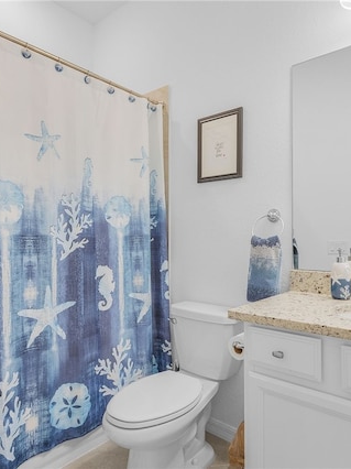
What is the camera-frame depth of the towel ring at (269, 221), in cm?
171.5
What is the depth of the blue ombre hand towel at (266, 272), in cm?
164.0
